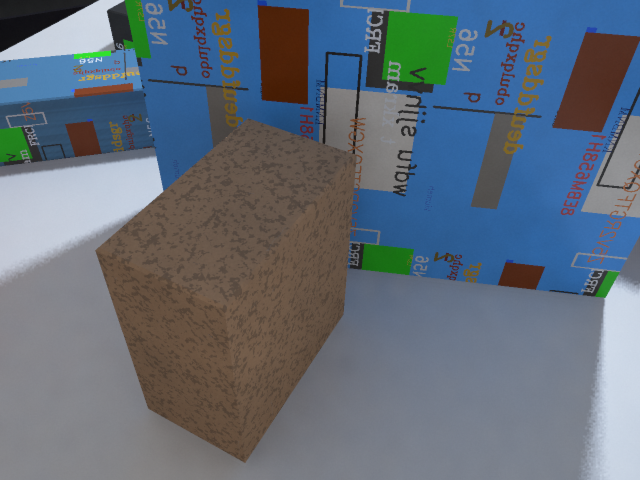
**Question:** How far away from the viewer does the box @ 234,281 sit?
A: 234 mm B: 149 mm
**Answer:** B: 149 mm

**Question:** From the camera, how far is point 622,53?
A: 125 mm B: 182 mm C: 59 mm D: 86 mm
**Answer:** B: 182 mm

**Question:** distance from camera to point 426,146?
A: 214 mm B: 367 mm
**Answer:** A: 214 mm

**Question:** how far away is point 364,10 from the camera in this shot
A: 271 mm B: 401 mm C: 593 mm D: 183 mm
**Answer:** D: 183 mm

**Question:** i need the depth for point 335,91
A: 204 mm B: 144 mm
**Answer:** A: 204 mm

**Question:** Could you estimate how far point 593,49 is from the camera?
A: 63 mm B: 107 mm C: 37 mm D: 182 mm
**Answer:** D: 182 mm

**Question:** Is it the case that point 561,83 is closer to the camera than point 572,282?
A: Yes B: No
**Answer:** A: Yes

